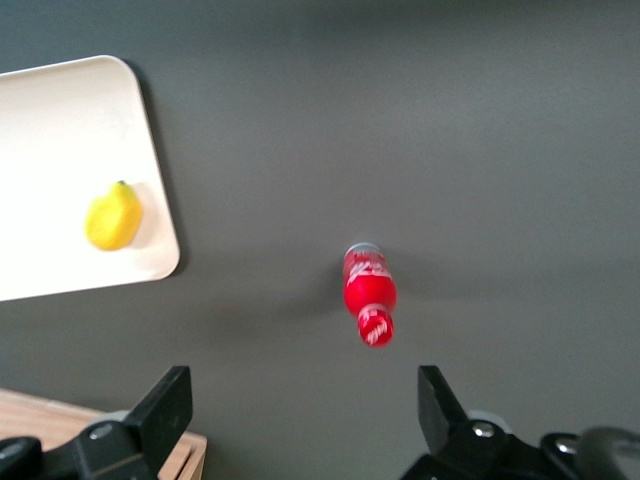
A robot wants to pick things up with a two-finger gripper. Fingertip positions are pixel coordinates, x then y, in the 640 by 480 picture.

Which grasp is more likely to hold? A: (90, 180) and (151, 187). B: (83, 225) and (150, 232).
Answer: B

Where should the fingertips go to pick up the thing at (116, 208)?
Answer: [[94, 190], [143, 243]]

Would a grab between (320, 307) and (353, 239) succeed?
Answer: No

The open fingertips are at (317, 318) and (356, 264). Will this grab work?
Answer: No

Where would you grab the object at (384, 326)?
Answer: [[347, 347], [397, 281]]

